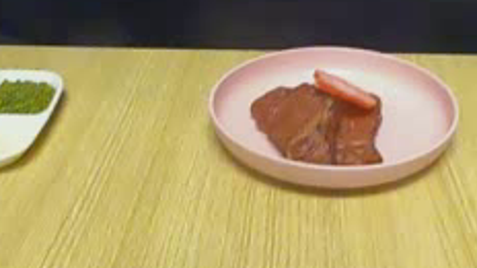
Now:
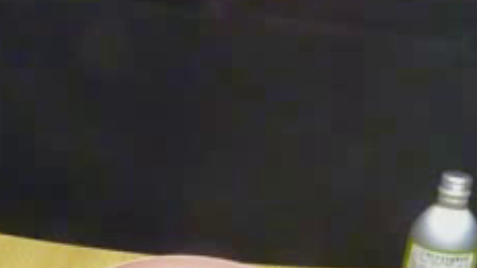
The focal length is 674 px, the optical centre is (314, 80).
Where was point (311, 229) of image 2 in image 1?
[445, 20]
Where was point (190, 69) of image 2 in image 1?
out of view
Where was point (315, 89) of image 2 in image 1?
out of view
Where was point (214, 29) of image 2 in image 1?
out of view
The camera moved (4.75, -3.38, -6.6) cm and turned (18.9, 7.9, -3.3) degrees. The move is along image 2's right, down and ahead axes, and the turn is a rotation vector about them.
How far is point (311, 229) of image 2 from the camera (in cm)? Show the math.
Match in image 1: (445, 20)
Lens distortion: too large to triangulate
Estimated depth ~ 85.2 cm
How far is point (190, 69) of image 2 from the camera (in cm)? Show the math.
Match in image 1: out of view, so can't triangulate
Estimated depth ~ 82.4 cm
